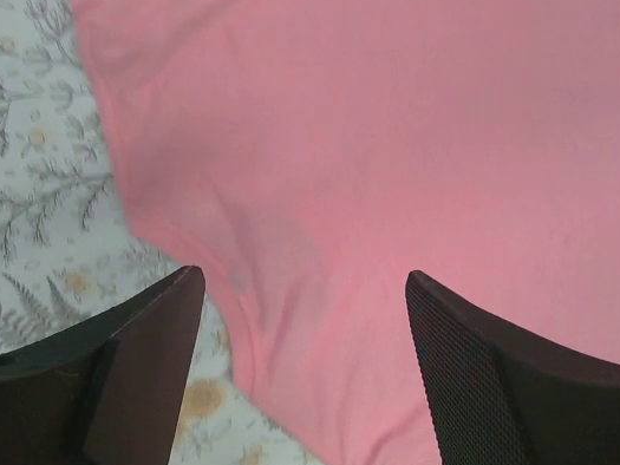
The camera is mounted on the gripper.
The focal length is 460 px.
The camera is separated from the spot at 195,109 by 0.285 metres.
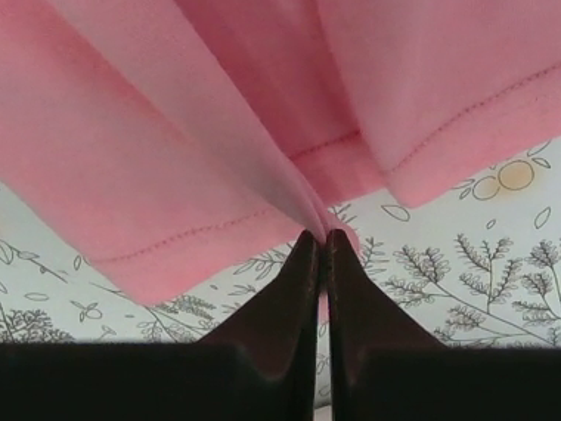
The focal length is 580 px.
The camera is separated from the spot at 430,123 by 0.149 metres.
